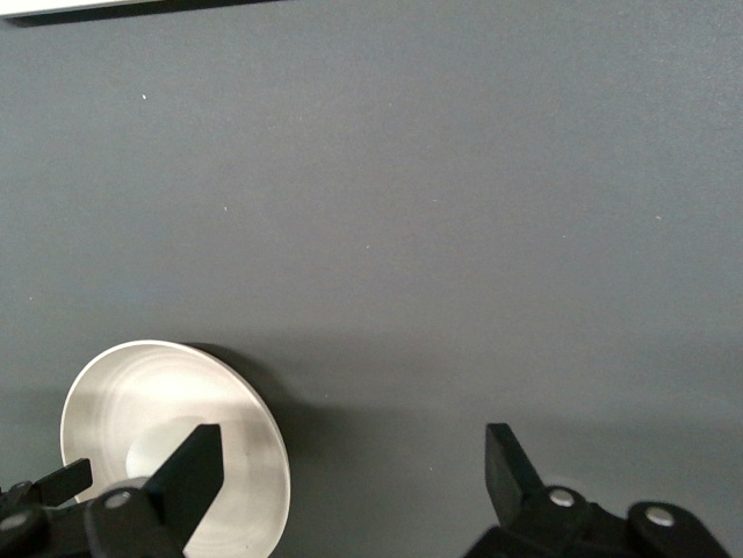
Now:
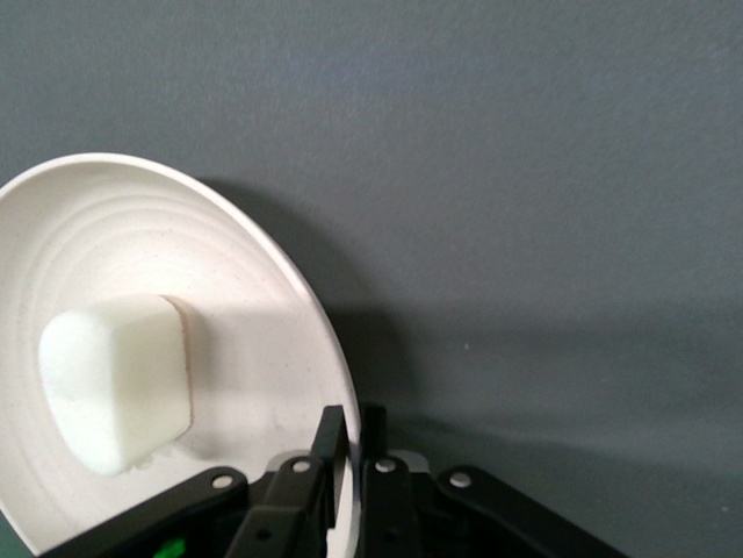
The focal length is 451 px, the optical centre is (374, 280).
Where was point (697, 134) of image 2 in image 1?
[408, 315]
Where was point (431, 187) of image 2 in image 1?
[307, 325]
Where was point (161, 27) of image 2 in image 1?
[181, 235]
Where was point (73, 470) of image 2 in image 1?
[111, 458]
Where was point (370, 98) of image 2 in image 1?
[281, 283]
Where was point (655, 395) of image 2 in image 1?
[400, 420]
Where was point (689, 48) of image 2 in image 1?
[403, 283]
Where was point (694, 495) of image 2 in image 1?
[417, 463]
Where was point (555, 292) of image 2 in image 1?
[359, 374]
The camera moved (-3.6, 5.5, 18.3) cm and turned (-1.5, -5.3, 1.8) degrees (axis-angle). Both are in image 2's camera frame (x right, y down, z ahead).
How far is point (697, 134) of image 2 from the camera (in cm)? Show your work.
Same point in image 1: (408, 315)
Lens distortion: small
Without the rotation = (408, 315) rotated by (1.5, 5.3, -1.8) degrees = (451, 302)
Shift in x = 451 - 697 = -246 px
Pixels from centre = 451 - 374 = 77 px
Depth = (focal length * move right - pixels from centre * move ahead) / shift = (451 * (-3.6) - 77 * 18.3) / (-246) = (-1623.6 - 1409.1) / (-246) = -3032.7 / (-246) = 12.3 cm
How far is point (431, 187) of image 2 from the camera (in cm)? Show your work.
Same point in image 1: (307, 325)
Lens distortion: small
Without the rotation = (307, 325) rotated by (1.5, 5.3, -1.8) degrees = (351, 314)
Shift in y = 314 - 187 = 127 px
Pixels from centre = 314 - 280 = 34 px
Depth = (focal length * move down - pixels from centre * move ahead) / shift = (451 * 5.5 - 34 * 18.3) / 127 = (2480.5 - 622.2) / 127 = 1858.3 / 127 = 14.6 cm
